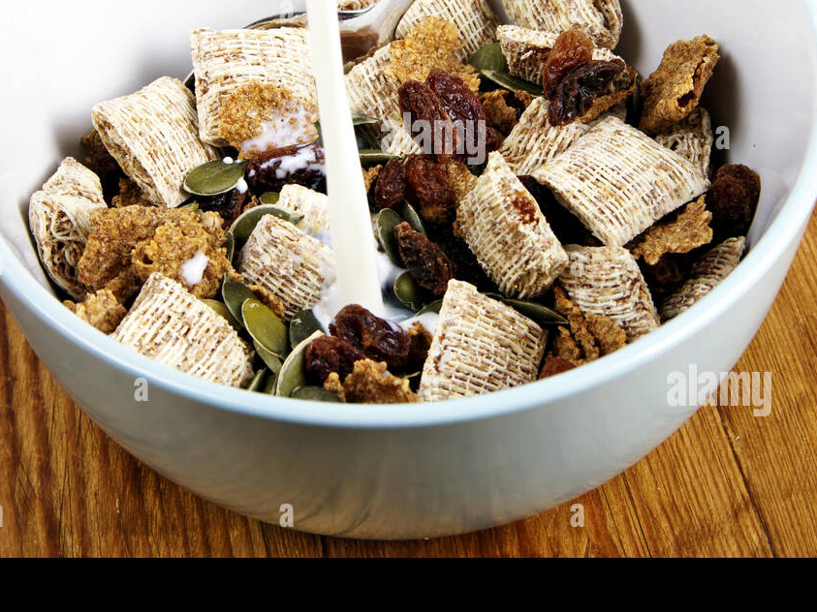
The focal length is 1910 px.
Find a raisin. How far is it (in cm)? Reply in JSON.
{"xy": [462, 114], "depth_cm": 34.1}
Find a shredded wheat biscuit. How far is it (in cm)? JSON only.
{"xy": [620, 179], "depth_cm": 32.5}
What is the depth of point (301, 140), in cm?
34.6
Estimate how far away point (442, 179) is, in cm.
33.7
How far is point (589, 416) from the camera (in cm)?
28.3
